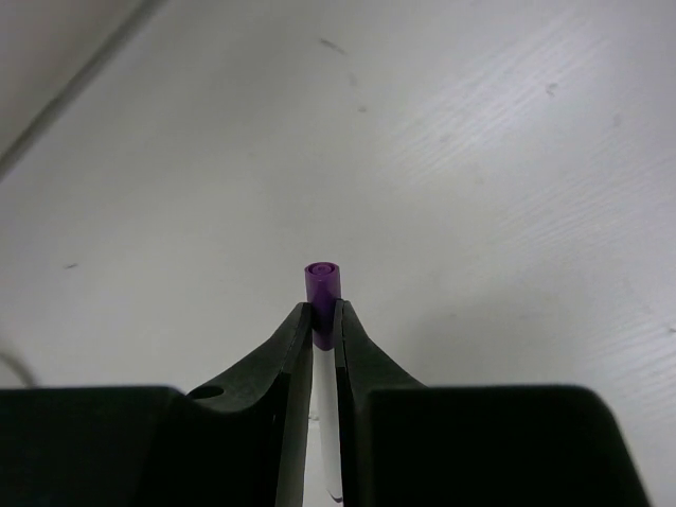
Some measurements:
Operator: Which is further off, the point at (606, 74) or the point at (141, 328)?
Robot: point at (141, 328)
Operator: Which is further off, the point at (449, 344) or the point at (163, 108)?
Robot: point at (163, 108)
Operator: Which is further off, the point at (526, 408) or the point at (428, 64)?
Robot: point at (428, 64)
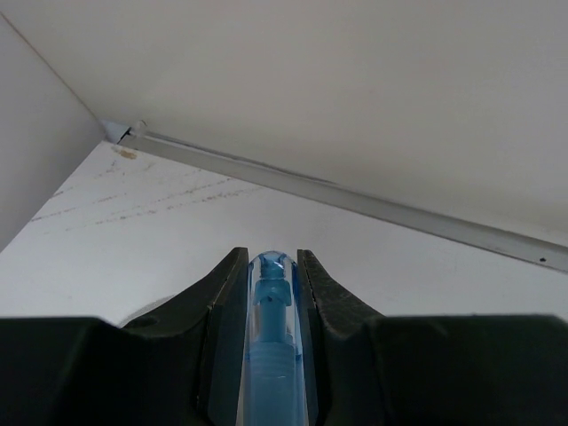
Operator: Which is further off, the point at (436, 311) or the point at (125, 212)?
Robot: point at (125, 212)
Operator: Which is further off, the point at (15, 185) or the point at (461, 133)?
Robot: point at (15, 185)
